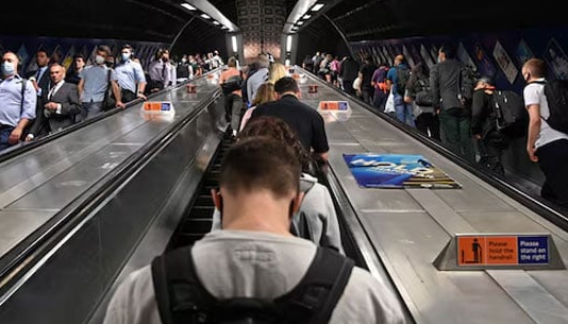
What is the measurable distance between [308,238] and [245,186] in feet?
5.38

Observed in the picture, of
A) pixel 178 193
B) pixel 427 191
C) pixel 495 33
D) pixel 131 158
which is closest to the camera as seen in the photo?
pixel 427 191

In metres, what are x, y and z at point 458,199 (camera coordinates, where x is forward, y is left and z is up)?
(3.86, -1.21, -0.26)

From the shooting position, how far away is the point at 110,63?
967 centimetres

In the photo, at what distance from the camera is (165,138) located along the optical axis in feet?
19.3

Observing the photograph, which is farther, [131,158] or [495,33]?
[495,33]

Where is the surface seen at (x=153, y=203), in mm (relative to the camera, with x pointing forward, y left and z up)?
(5017, 1193, -380)

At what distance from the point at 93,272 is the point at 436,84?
6031 millimetres

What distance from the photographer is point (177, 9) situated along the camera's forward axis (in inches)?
840

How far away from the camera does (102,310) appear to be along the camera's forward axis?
10.7 feet

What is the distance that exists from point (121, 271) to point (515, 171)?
625 centimetres

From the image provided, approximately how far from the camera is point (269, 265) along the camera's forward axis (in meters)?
1.08

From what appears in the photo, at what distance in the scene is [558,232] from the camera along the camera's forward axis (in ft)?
10.3

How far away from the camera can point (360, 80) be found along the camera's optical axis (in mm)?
14979

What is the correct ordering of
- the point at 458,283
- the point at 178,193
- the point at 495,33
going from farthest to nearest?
1. the point at 495,33
2. the point at 178,193
3. the point at 458,283

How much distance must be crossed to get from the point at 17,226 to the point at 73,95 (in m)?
4.35

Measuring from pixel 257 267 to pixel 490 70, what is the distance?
9.83 meters

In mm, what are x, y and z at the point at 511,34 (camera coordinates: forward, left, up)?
(9067, -3647, 2050)

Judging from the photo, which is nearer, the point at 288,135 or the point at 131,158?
the point at 288,135

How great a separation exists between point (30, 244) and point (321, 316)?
2.10m

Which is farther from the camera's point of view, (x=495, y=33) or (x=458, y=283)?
(x=495, y=33)

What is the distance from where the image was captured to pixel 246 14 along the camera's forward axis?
3253 cm

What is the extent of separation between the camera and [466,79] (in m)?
7.74
